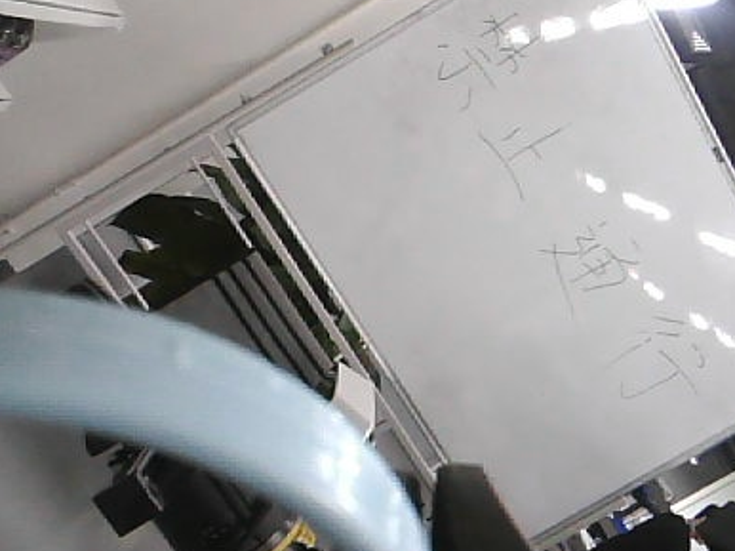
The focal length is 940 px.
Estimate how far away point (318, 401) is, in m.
0.084
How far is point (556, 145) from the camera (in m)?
2.029
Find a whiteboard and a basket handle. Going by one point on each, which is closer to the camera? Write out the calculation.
Whiteboard: at (511, 222), depth ≈ 205.2 cm
Basket handle: at (132, 382), depth ≈ 7.0 cm
Comparison: 7.0 < 205.2
Closer to the camera: basket handle
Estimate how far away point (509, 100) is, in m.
2.000
